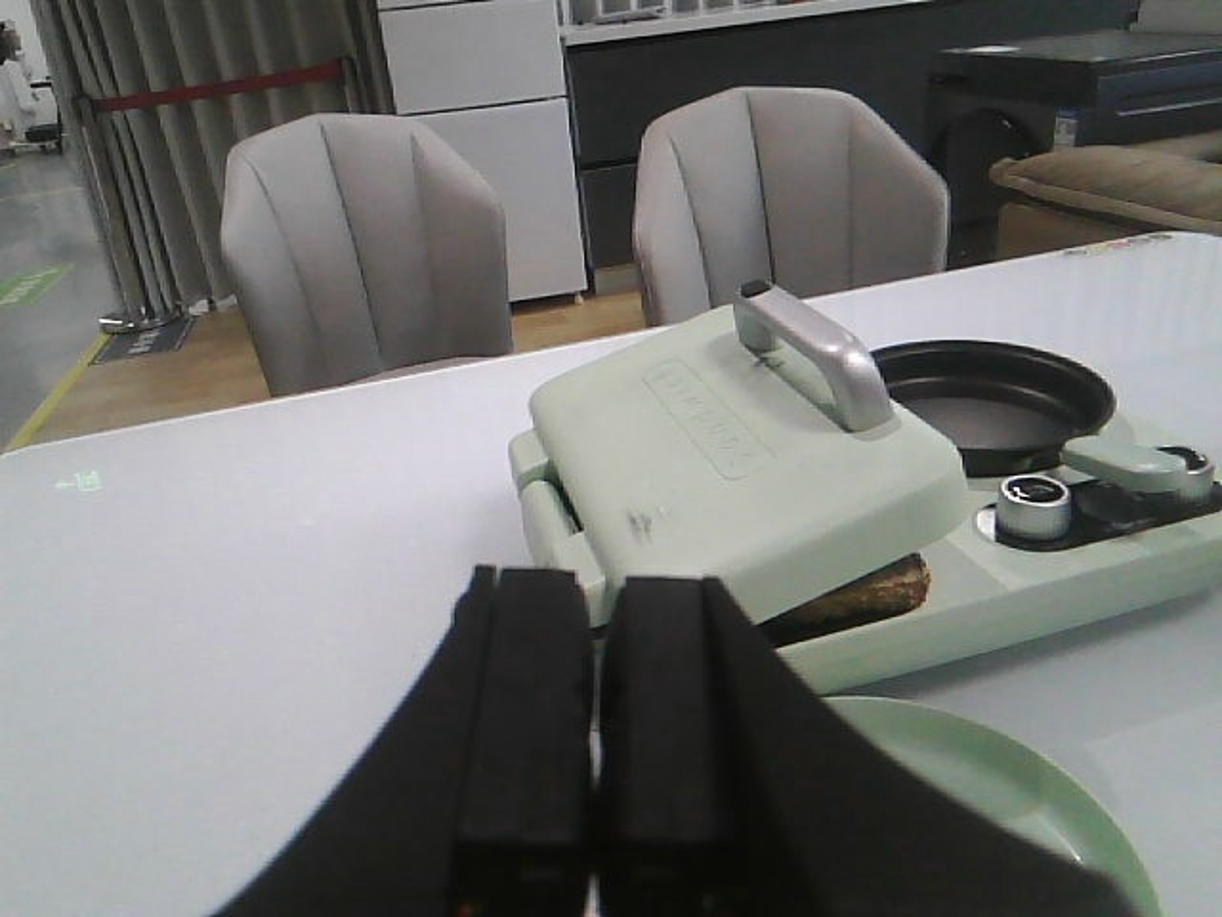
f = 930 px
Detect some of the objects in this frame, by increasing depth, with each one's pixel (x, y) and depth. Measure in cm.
1. green plate: [984, 768]; 39.9 cm
2. light green sandwich maker: [755, 444]; 45.8 cm
3. black frying pan: [1007, 409]; 60.2 cm
4. beige chair: [808, 191]; 144.5 cm
5. brown cushion: [1138, 186]; 161.5 cm
6. beige chair: [354, 247]; 171.2 cm

